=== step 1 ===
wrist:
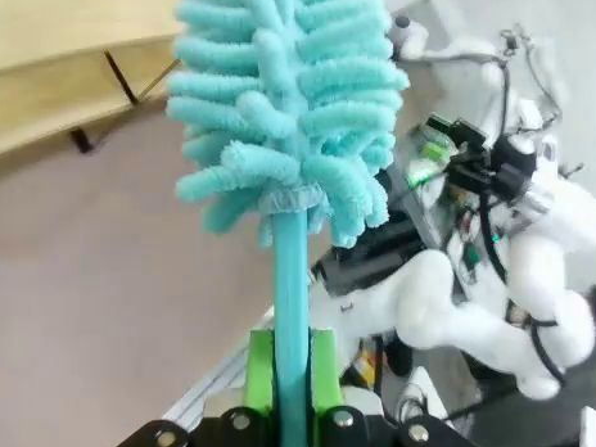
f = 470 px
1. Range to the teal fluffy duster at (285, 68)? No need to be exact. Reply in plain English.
Looks like 113 millimeters.
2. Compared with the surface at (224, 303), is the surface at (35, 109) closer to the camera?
yes
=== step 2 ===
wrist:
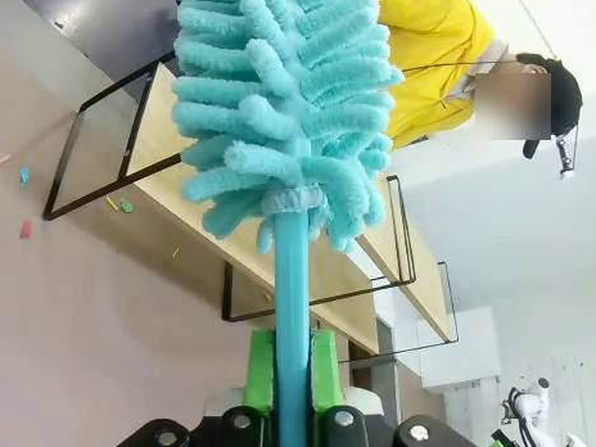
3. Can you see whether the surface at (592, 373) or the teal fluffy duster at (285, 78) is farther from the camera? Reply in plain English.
That's the surface at (592, 373).
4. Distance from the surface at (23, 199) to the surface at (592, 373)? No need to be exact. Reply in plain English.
Looks like 3637 millimeters.
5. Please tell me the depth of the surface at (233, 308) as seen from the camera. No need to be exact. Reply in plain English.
Maybe 881 millimeters.
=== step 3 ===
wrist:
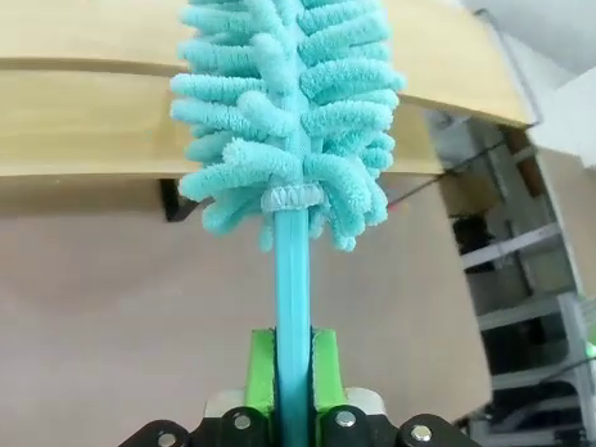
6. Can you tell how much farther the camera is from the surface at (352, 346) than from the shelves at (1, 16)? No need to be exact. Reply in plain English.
by 480 millimeters
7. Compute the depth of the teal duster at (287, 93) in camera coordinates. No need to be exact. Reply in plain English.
Maybe 115 millimeters.
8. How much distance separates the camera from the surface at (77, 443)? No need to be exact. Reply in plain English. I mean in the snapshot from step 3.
That's 466 millimeters.
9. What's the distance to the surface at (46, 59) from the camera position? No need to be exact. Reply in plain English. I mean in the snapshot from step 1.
330 millimeters or so.
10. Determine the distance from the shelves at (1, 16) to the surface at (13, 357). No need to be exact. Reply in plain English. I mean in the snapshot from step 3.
About 390 millimeters, straight-line.
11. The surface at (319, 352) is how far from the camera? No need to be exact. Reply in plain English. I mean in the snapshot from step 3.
That's 128 millimeters.
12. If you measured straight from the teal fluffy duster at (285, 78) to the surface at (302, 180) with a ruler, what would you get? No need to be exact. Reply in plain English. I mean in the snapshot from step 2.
The distance is about 27 millimeters.
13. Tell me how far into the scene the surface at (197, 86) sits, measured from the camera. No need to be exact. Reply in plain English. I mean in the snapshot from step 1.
About 112 millimeters from the camera.
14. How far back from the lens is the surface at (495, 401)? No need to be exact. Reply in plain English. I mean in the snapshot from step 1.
1028 millimeters.
